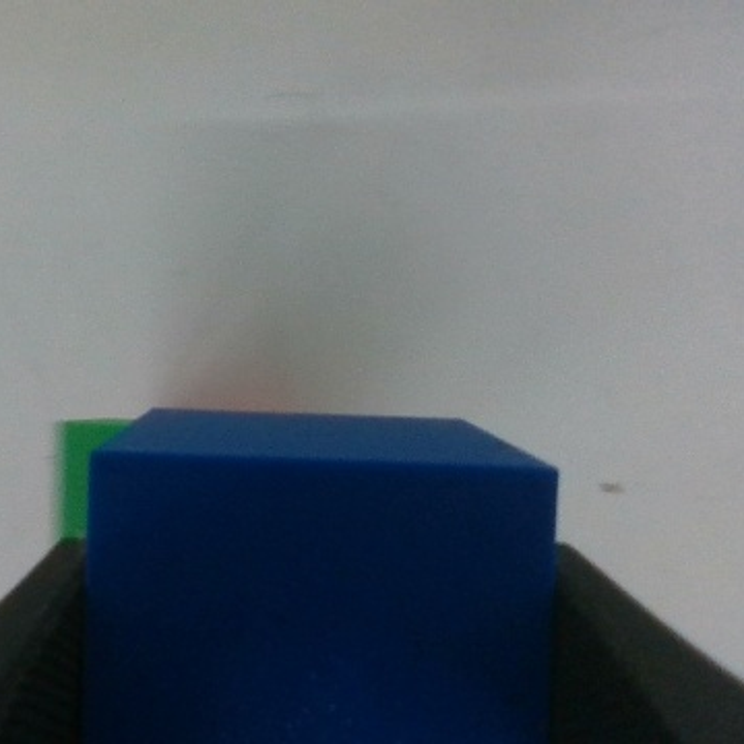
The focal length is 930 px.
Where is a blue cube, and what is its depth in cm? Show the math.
Pixel: (323, 546)
Edge pixels: (87, 575), (552, 583)
Size in pixels = √((552 - 87)² + (583 - 575)²) = 465 px
Real size ≈ 5.4 cm
Depth = focal length × real size / size in pixels = 930 × 5.4 / 465 = 10.8 cm
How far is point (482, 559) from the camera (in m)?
0.110
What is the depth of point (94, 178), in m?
0.313
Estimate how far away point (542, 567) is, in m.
0.107
